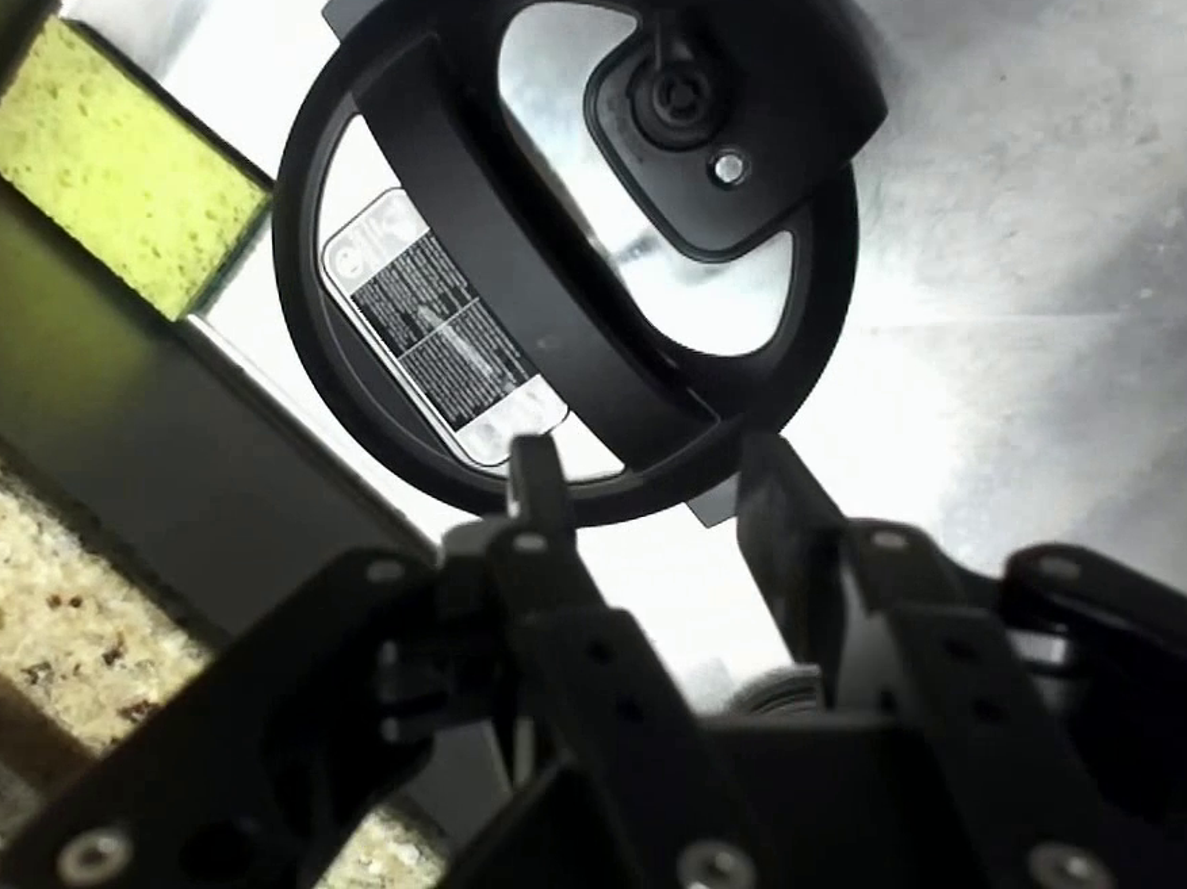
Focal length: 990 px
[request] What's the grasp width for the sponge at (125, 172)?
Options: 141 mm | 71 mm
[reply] 71 mm
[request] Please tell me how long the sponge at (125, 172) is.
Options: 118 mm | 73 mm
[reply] 118 mm
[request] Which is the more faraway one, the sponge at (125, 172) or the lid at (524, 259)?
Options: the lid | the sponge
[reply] the sponge
